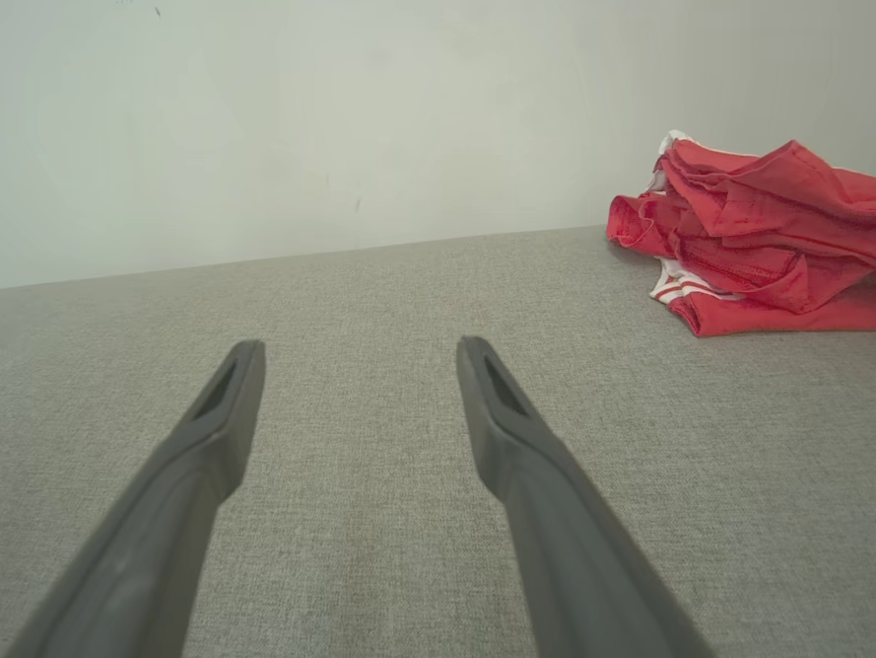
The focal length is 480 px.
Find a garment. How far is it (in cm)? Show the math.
Location: (811, 245)
Endpoints: (807, 149), (807, 330)
Size in the image = 330 - 149 = 181 px
Real size ≈ 9.6 cm
Depth = focal length × real size / size in the image = 480 × 9.6 / 181 = 25.5 cm
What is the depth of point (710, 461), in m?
0.206
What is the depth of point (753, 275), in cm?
27.1
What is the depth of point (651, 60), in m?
0.521
